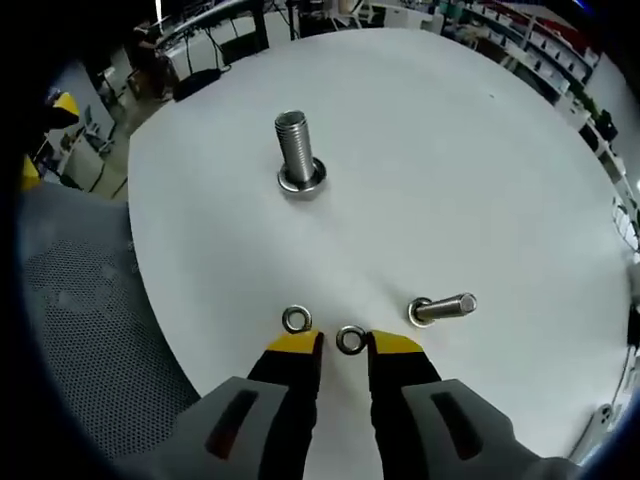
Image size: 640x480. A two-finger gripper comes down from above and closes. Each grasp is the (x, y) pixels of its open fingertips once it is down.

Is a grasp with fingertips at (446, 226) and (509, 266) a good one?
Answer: No

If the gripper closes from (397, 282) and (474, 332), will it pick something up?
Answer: Yes

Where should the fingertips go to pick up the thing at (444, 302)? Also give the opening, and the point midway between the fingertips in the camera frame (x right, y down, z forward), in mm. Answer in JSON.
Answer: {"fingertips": [[435, 281], [442, 338]], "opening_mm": 32, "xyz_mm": [54, 37, 97]}

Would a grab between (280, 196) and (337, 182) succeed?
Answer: No

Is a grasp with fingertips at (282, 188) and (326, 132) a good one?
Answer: Yes

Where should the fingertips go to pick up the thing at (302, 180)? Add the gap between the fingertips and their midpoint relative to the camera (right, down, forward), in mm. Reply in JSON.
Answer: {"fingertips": [[274, 188], [315, 127]], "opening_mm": 61, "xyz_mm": [-27, -58, 132]}

